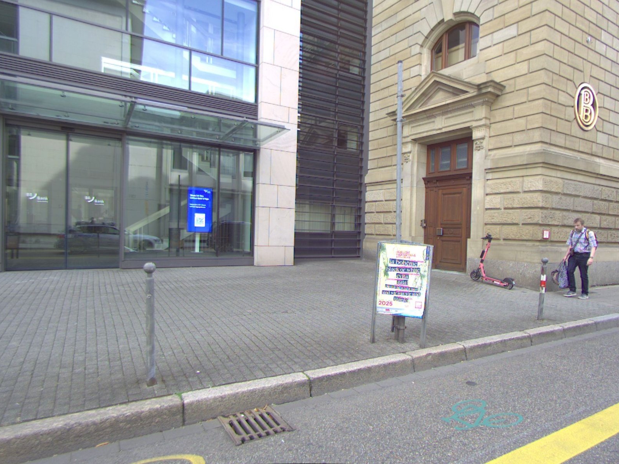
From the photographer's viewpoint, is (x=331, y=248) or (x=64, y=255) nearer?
(x=64, y=255)

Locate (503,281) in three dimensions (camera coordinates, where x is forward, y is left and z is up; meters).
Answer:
(9.18, -4.69, -1.15)

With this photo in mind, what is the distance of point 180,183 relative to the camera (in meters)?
29.4

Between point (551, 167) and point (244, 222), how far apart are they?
27.6 ft

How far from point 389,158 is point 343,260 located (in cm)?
377

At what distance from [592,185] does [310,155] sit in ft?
27.7

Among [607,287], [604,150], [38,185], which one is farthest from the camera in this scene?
[38,185]

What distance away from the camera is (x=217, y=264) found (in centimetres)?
1063

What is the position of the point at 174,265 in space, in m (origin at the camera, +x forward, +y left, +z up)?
(10.10, 3.59, -0.86)

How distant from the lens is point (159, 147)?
2870 centimetres

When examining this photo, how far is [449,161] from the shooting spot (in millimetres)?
11846

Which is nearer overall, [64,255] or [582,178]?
[64,255]

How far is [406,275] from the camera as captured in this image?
4.74m

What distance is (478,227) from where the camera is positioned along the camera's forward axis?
10.4 meters

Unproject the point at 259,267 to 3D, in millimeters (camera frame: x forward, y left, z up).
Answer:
(10433, 1389, -934)

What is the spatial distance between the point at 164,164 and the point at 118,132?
66.6 feet

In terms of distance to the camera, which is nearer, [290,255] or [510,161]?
[510,161]

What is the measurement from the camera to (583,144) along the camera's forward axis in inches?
415

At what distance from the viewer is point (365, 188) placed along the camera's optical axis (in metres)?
14.2

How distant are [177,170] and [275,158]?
20.4m

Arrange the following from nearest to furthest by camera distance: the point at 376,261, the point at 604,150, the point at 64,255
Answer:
the point at 376,261 < the point at 64,255 < the point at 604,150

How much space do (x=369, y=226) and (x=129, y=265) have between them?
808 cm

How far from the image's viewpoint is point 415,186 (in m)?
12.5
